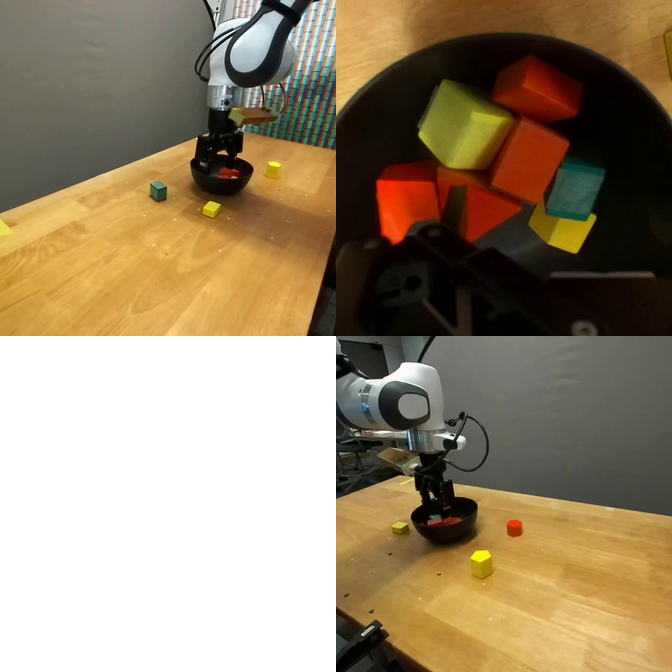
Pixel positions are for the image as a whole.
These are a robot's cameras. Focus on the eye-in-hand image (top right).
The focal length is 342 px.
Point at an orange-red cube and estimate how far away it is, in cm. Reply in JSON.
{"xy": [530, 161], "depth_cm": 16.4}
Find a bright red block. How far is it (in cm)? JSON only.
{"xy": [408, 202], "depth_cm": 15.8}
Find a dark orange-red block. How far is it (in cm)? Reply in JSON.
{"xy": [537, 90], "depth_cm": 14.7}
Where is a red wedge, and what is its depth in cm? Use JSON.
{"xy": [488, 205], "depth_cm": 16.6}
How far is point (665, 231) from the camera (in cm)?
14.8
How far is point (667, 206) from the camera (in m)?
0.146
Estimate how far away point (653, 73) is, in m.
0.199
